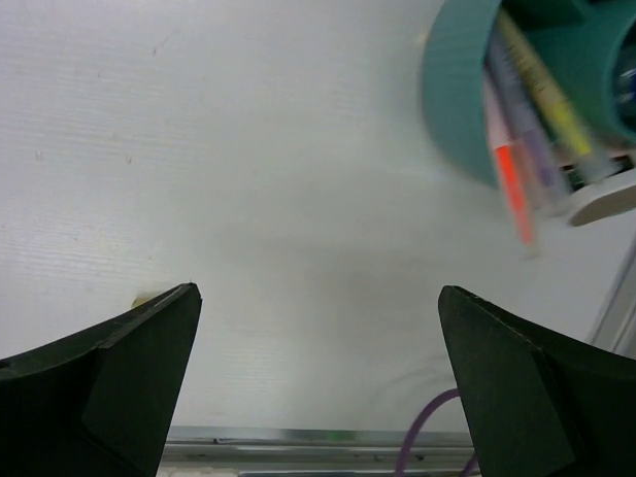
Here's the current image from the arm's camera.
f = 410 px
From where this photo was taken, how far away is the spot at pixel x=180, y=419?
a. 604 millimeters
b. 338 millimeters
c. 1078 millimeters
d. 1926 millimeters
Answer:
b
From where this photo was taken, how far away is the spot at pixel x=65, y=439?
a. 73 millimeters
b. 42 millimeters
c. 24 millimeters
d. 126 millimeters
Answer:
a
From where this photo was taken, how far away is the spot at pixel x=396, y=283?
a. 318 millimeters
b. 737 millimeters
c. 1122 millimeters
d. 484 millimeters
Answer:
a
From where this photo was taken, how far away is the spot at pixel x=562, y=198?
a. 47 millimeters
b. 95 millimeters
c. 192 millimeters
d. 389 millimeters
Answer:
c
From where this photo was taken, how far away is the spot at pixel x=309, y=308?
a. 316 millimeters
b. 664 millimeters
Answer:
a
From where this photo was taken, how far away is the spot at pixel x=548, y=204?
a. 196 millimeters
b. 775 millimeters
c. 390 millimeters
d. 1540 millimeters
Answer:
a
